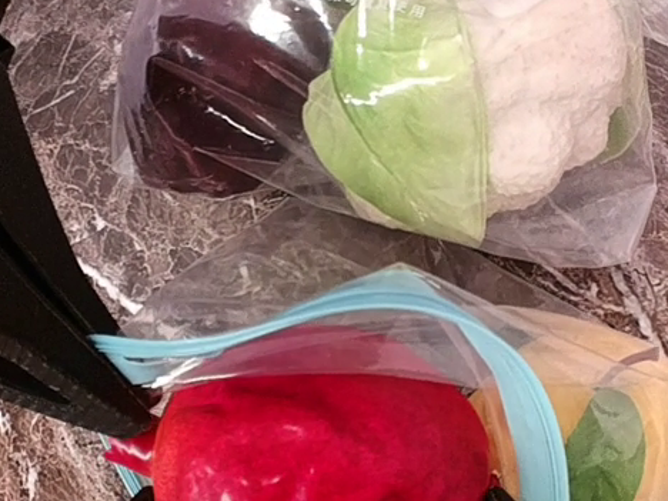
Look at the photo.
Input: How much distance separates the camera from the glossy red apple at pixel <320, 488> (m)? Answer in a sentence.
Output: The camera sees the glossy red apple at pixel <320, 488> at a depth of 0.067 m.
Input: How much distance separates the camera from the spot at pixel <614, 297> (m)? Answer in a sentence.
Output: The camera sees the spot at pixel <614, 297> at a depth of 0.164 m.
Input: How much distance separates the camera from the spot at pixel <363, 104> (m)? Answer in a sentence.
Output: The camera sees the spot at pixel <363, 104> at a depth of 0.109 m.
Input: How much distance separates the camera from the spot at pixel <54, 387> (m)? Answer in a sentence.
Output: The camera sees the spot at pixel <54, 387> at a depth of 0.078 m.
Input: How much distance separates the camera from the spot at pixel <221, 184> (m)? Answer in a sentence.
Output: The camera sees the spot at pixel <221, 184> at a depth of 0.149 m.
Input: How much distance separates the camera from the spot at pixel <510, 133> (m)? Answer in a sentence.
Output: The camera sees the spot at pixel <510, 133> at a depth of 0.108 m.
